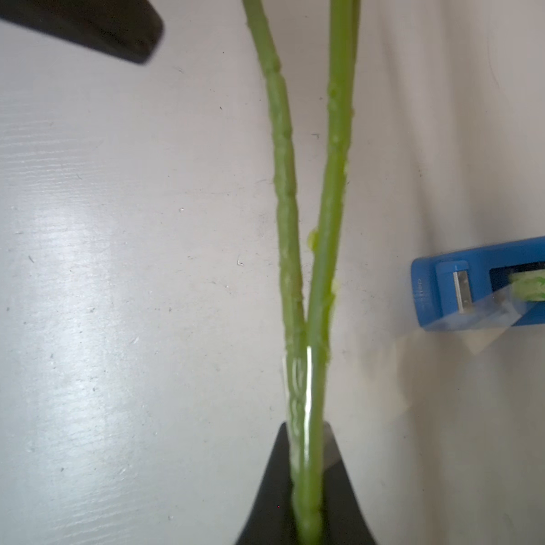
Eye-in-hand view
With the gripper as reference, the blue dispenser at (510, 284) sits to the right.
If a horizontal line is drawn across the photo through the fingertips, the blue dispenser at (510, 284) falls above it.
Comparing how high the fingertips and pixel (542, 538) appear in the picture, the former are higher.
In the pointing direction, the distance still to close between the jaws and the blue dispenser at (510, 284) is 113 millimeters.
